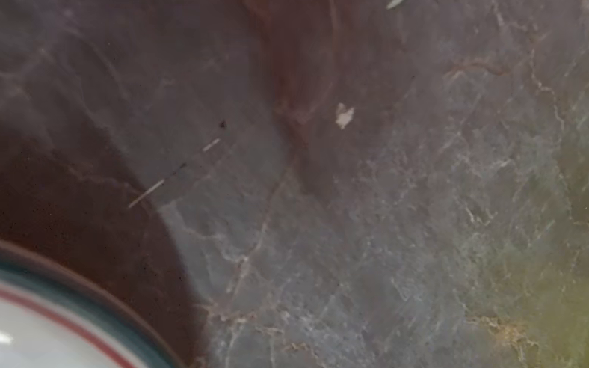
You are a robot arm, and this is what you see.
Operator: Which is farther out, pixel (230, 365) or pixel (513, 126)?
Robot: Pixel (513, 126)
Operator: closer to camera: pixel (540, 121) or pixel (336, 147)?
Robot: Pixel (336, 147)
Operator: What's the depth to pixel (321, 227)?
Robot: 147 mm
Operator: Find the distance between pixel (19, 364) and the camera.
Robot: 89 mm
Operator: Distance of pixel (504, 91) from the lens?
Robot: 179 mm
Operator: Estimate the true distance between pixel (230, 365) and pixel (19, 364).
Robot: 65 mm
